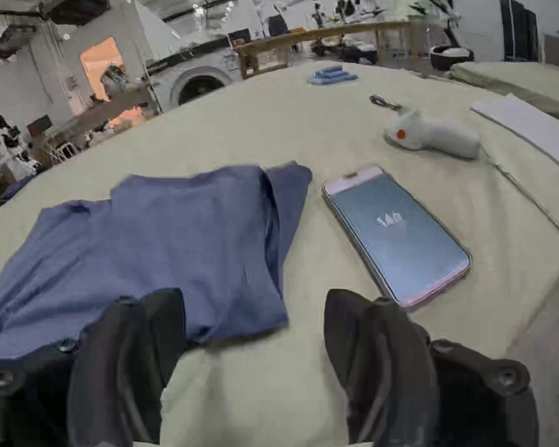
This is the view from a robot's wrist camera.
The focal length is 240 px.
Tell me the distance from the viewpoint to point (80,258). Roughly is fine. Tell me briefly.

Approximately 247 millimetres.

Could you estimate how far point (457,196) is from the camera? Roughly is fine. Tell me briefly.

The camera is 195 millimetres from point (457,196).

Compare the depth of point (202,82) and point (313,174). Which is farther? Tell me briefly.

Point (202,82) is deeper.

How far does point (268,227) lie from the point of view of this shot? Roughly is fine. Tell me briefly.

Depth: 216 millimetres.

